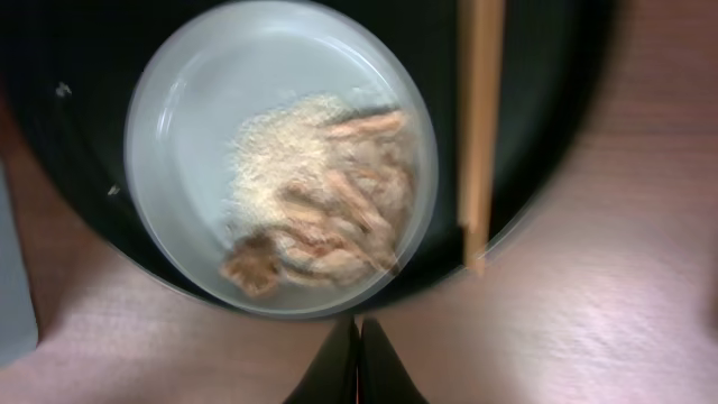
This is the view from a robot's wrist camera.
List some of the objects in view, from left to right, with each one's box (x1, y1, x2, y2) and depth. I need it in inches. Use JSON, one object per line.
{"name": "black round tray", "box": [2, 0, 614, 311], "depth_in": 9.7}
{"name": "shredded meat", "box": [221, 111, 414, 296], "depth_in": 9.1}
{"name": "wooden chopstick", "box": [459, 0, 504, 272], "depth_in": 7.9}

